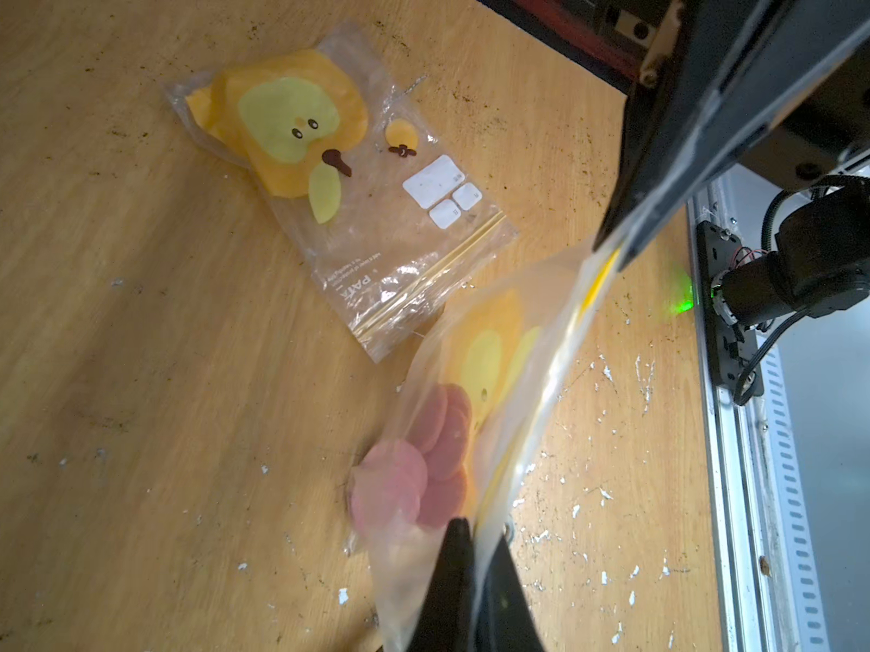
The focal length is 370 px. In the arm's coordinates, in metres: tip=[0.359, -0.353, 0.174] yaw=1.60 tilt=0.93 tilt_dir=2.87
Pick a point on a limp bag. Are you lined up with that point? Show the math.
Limp bag: pixel (392, 223)
Going straight down, the gripper lands at: (377, 512)
Error right in the image ≈ -0.008 m (as if seen from straight overhead; perspective puts the point's pixel right of the landing spot)
Error up in the image ≈ 0.198 m
Image right, in the arm's axes = (cos(yaw), sin(yaw)) = (cos(1.60), sin(1.60)) = (-0.029, 1.000)
Image up, in the arm's axes = (-sin(yaw), cos(yaw)) = (-1.000, -0.029)
Move = error right * image right + error up * image up = -0.008 * (-0.029, 1.000) + 0.198 * (-1.000, -0.029) = (-0.198, -0.014) m
Target = tip + move = (0.359, -0.353) + (-0.198, -0.014) = (0.161, -0.367) m
Length of the move = sqrt((-0.198)^2 + (-0.014)^2) = 0.198 m
Lined up (within 0.02 m)? 0.198 >= 0.02, so no
